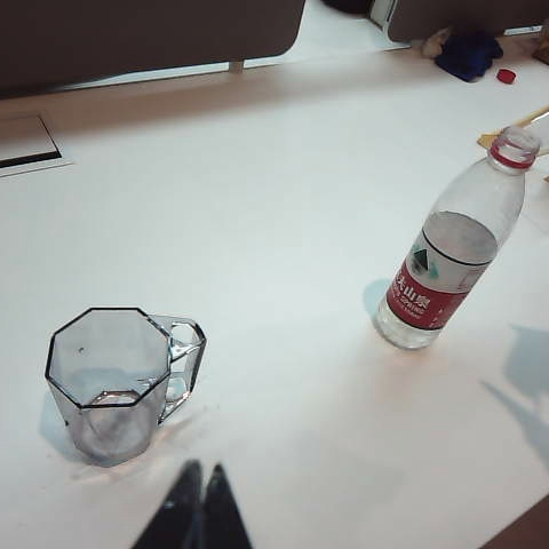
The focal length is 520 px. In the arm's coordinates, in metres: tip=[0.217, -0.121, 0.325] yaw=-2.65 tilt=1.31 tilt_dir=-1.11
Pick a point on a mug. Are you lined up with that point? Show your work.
Mug: at (116, 382)
Going straight down, the gripper lands: below the image
Gap right in the image ≈ -0.074 m
Gap up in the image ≈ 0.200 m
Image right, in the arm's axes = (cos(yaw), sin(yaw)) = (cos(-2.65), sin(-2.65)) = (-0.882, -0.472)
Image up, in the arm's axes = (-sin(yaw), cos(yaw)) = (0.472, -0.882)
Move = gap right * image right + gap up * image up = -0.074 * (-0.882, -0.472) + 0.200 * (0.472, -0.882) = (0.160, -0.141) m
New position = tip + move = (0.217, -0.121) + (0.160, -0.141) = (0.377, -0.262) m
Length of the move = sqrt(0.160^2 + (-0.141)^2) = 0.213 m
Lined up (within 0.02 m)? 0.213 >= 0.02, so no
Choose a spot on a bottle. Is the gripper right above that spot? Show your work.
Bottle: at (453, 256)
Going straight down, the gripper lands: below the image
Gap right in the image ≈ 0.185 m
Gap up in the image ≈ 0.274 m
Image right, in the arm's axes = (cos(yaw), sin(yaw)) = (cos(-2.65), sin(-2.65)) = (-0.882, -0.472)
Image up, in the arm's axes = (-sin(yaw), cos(yaw)) = (0.472, -0.882)
Move = gap right * image right + gap up * image up = 0.185 * (-0.882, -0.472) + 0.274 * (0.472, -0.882) = (-0.034, -0.329) m
New position = tip + move = (0.217, -0.121) + (-0.034, -0.329) = (0.183, -0.450) m
Length of the move = sqrt((-0.034)^2 + (-0.329)^2) = 0.331 m
Lined up (within 0.02 m)? 0.331 >= 0.02, so no
